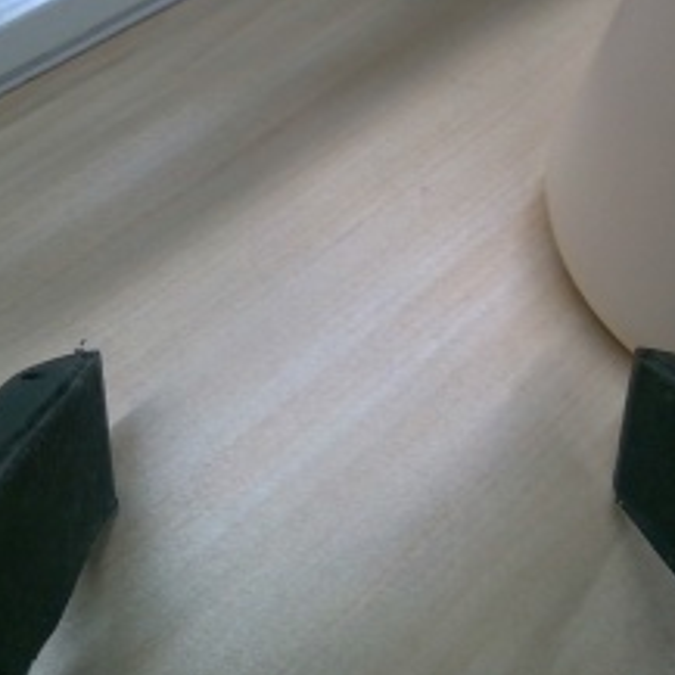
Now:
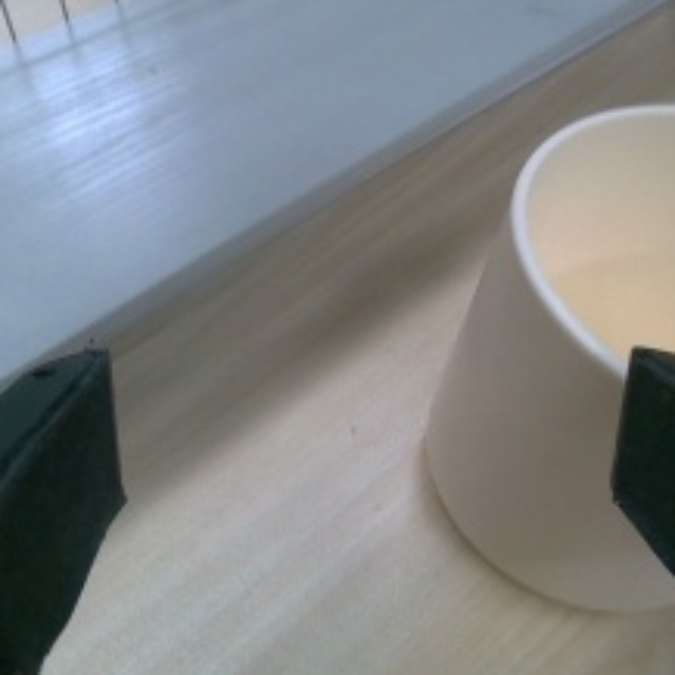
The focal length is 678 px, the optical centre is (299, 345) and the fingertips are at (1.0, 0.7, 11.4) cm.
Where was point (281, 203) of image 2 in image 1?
out of view
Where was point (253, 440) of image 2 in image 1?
[272, 203]
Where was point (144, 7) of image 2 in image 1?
out of view
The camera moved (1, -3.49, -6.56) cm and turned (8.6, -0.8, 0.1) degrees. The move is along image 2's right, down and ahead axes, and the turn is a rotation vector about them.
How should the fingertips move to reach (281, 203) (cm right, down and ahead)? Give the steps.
Match in image 1: out of view, so can't triangulate
Estimated depth ≈ 23.2 cm
Right of the camera = (x - centre x) × depth / focal length = (281 - 299) × 23.2 / 678 = -0.6 cm
Down from the camera = (y - centre y) × depth / focal length = (203 - 345) × 23.2 / 678 = -4.9 cm
From the fingertips = (right, down, depth) - fingertips = (-0.6, -4.9, 23.2) - (1.0, 0.7, 11.4) = (-1.6, -5.6, 11.8) cm
Between the fingers? no
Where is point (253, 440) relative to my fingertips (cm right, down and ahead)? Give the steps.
Match in image 1: (272, 203)
Lens distortion: small
Without the rotation = (272, 203) rotated by (-8.6, 0.8, -0.1) degrees = (282, 307)
Disparity in y = 307 - 440 = -133 px
Pixels from centre = 307 - 345 = -38 px
Depth = (focal length × move down - pixels from centre × move ahead) / disparity = (678 × (-3.49) - (-38) × (-6.56)) / (-133) = (-2366.22 - 249.28) / (-133) = -2615.5 / (-133) = 19.7 cm
Right of the camera = (x - centre x) × depth / focal length = (253 - 299) × 19.7 / 678 = -1.3 cm
Down from the camera = (y - centre y) × depth / focal length = (440 - 345) × 19.7 / 678 = 2.8 cm
From the fingertips = (right, down, depth) - fingertips = (-1.3, 2.8, 19.7) - (1.0, 0.7, 11.4) = (-2.3, 2.1, 8.3) cm
Between the fingers? no
